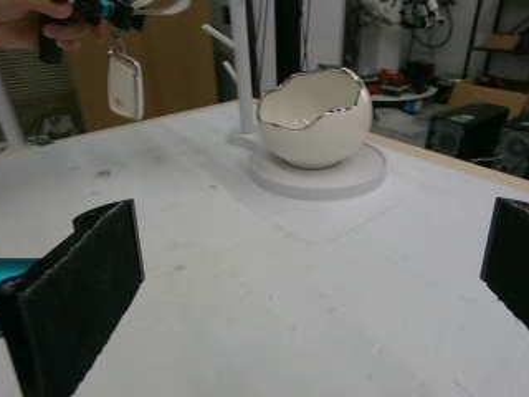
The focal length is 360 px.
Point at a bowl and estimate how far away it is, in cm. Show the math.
Pixel: (319, 139)
Edge pixels: (259, 123), (371, 115)
Size in the image = sqrt((371 - 259)^2 + (123 - 115)^2) = 112 px
True size ≈ 12.2 cm
Depth = focal length * true size / size in the image = 360 * 12.2 / 112 = 39.2 cm
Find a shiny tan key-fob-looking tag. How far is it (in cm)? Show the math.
Pixel: (124, 85)
Edge pixels: (125, 55), (125, 116)
Size in the image = 116 - 55 = 61 px
True size ≈ 6.2 cm
Depth = focal length * true size / size in the image = 360 * 6.2 / 61 = 36.6 cm
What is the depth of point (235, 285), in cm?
27.5
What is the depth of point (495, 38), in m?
2.506
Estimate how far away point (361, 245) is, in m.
0.313
